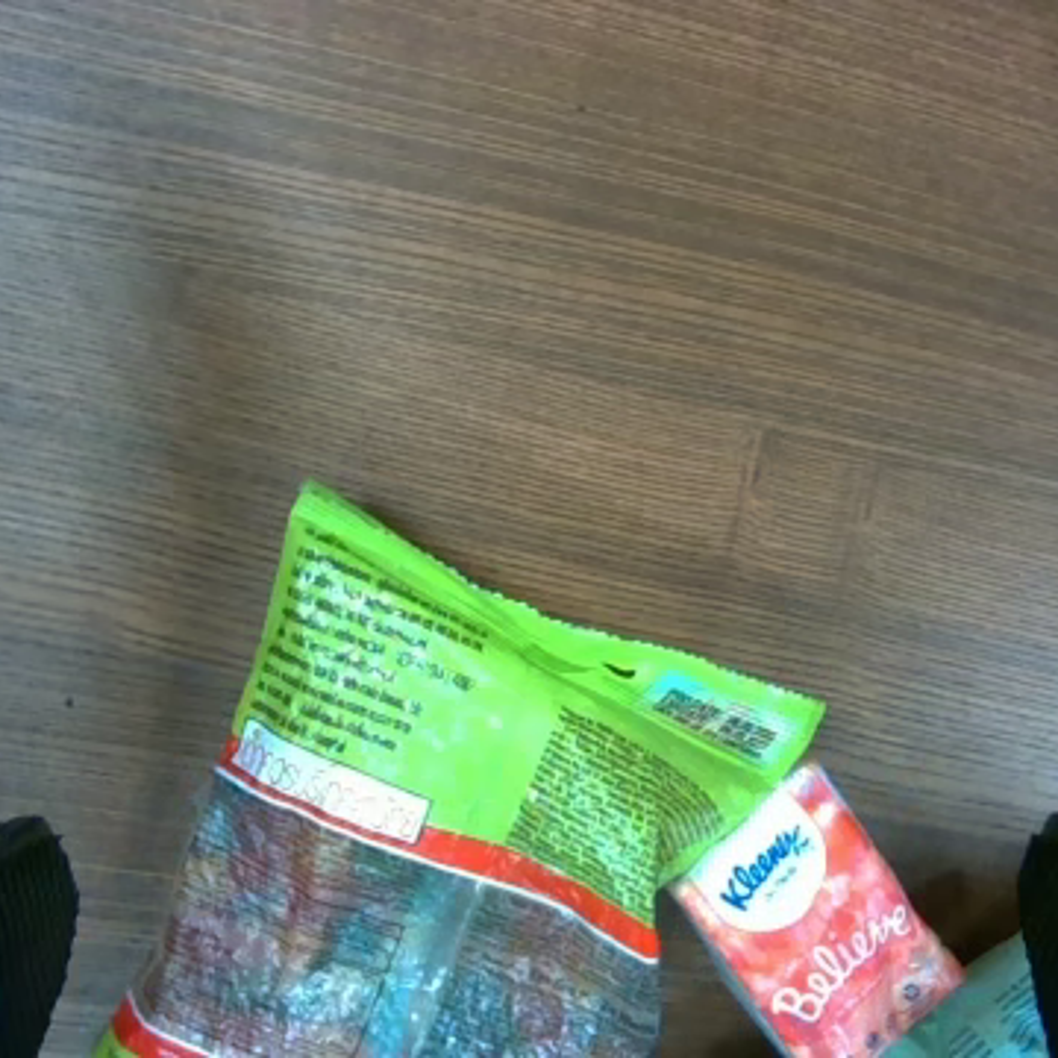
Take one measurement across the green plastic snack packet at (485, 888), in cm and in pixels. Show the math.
Real size ≈ 11.4 cm
Edge pixels: (215, 772), (655, 962)
Size in pixels = sqrt((655 - 215)^2 + (962 - 772)^2) = 479 px
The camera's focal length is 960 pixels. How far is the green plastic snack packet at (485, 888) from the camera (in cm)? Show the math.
Distance = focal length * real size / size in pixels = 960 * 11.4 / 479 = 22.8 cm
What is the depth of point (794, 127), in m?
0.280
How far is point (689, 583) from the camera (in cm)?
27.2
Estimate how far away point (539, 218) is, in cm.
26.8
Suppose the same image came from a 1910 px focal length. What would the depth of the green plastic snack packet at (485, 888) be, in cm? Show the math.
Distance = focal length * real size / size in pixels = 1910 * 11.4 / 479 = 45.5 cm
